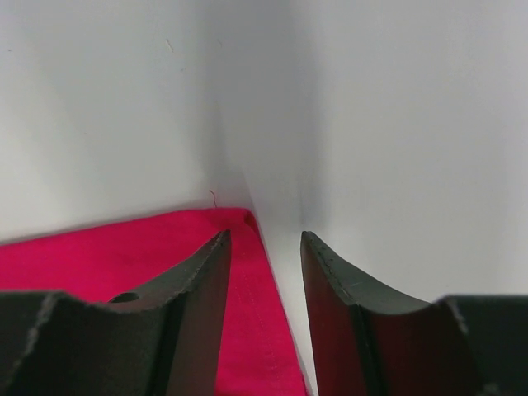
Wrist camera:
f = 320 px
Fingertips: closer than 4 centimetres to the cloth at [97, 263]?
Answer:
no
